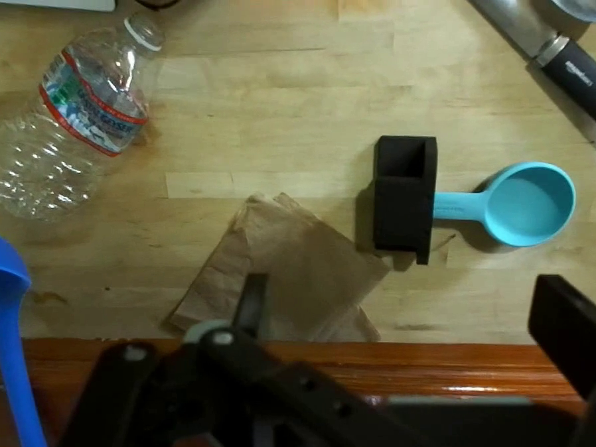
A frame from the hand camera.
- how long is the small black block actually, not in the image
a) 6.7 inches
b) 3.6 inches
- b
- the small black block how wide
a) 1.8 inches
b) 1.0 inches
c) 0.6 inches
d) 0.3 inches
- a
